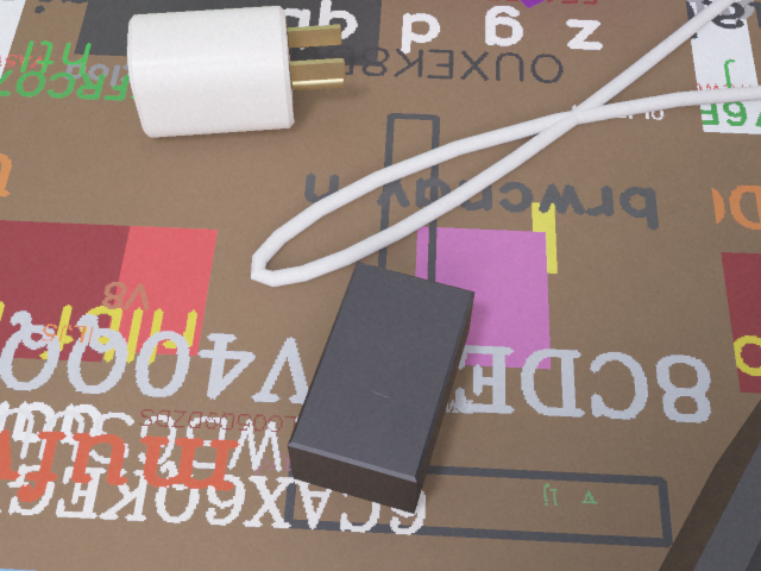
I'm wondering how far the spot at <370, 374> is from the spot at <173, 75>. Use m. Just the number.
0.10
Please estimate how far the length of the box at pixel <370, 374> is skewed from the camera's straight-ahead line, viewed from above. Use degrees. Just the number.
17
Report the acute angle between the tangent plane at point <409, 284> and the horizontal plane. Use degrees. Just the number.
0
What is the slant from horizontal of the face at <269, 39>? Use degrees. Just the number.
10
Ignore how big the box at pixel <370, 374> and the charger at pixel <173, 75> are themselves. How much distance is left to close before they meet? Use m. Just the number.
0.06
